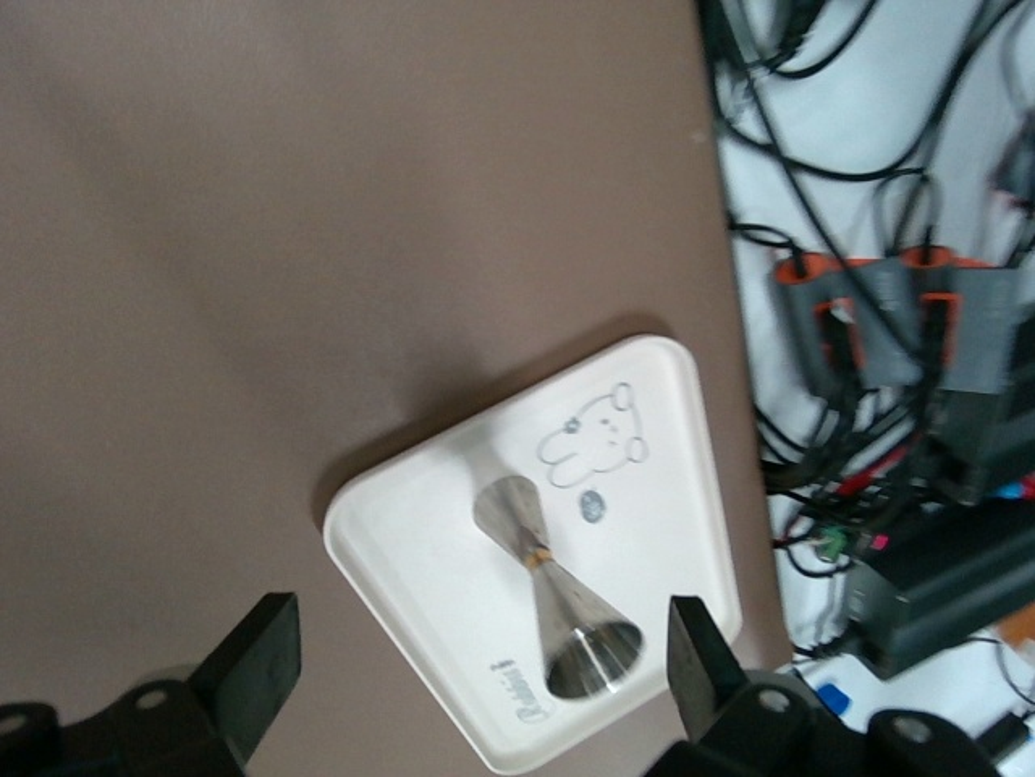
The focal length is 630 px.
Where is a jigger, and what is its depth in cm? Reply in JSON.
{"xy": [591, 643], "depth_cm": 26.3}
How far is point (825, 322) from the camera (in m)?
0.369
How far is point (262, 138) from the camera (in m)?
0.237
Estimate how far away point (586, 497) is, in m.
0.381
